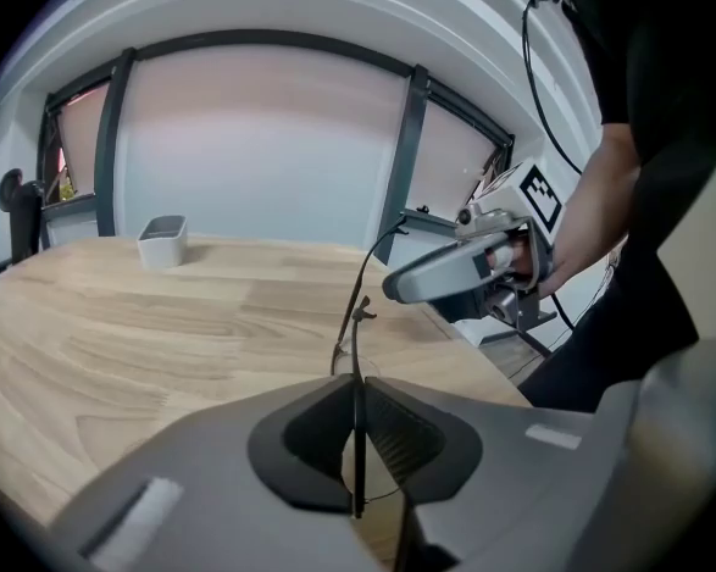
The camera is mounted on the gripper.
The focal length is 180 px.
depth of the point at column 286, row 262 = 41cm
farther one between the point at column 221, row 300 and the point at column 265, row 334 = the point at column 221, row 300
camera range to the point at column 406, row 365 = 19cm
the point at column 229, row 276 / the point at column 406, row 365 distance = 33cm
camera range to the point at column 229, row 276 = 30cm
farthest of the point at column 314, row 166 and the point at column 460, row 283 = the point at column 314, row 166
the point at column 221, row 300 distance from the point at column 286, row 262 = 20cm
